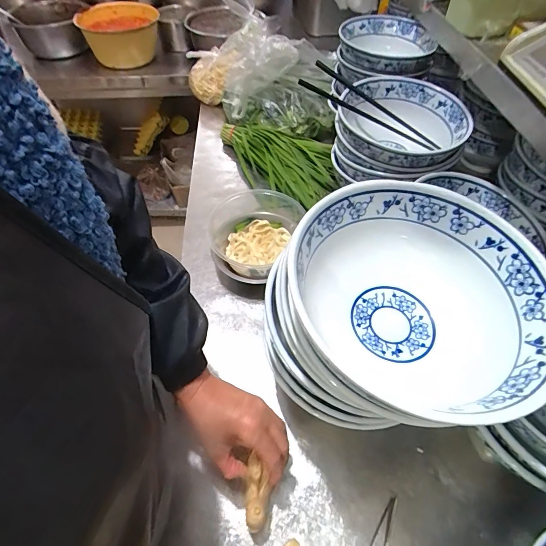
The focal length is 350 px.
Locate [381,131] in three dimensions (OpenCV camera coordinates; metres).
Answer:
(0.185, -0.244, 0.608)

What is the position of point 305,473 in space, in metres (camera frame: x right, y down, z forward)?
(0.039, 0.244, 0.439)

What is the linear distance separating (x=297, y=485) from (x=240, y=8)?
1.20m

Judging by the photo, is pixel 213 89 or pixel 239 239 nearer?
pixel 239 239

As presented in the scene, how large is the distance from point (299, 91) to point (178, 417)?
0.78 meters

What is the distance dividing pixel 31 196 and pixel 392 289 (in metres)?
0.31

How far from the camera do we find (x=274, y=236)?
2.043ft

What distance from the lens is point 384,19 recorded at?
0.76 metres

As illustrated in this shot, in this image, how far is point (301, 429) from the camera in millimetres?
462

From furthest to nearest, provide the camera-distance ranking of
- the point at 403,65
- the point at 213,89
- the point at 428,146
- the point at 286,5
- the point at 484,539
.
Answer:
the point at 286,5 > the point at 213,89 > the point at 403,65 > the point at 428,146 > the point at 484,539

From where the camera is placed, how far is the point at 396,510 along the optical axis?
41.7 centimetres

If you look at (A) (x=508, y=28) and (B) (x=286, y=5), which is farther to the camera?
(B) (x=286, y=5)

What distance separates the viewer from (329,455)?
44.8 cm

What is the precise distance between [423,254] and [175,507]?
1.292 feet

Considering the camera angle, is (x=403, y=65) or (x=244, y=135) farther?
(x=244, y=135)

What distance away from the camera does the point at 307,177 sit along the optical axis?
28.57 inches

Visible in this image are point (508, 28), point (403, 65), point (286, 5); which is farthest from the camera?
point (286, 5)

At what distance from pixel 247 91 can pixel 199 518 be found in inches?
33.86

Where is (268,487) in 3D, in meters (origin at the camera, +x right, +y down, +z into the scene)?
(-0.006, 0.237, 0.398)

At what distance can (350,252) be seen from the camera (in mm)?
354

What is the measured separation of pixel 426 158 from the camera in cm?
53.1

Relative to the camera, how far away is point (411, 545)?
398 millimetres

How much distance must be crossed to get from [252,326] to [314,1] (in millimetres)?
1585
